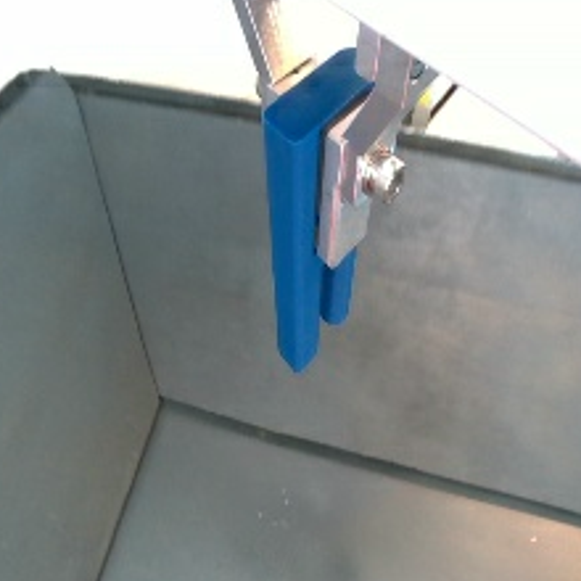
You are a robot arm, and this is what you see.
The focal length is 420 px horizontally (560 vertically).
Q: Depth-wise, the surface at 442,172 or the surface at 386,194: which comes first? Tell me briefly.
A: The surface at 386,194 is in front.
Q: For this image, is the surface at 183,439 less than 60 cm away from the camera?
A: yes
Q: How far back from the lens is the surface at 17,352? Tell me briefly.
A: Maybe 30 cm.
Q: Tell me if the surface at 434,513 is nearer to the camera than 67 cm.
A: yes
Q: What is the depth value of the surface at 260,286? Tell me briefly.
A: 36 cm.
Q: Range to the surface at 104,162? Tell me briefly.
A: The surface at 104,162 sits about 38 cm away.
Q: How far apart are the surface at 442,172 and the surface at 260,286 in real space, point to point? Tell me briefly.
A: Estimated: 17 cm.
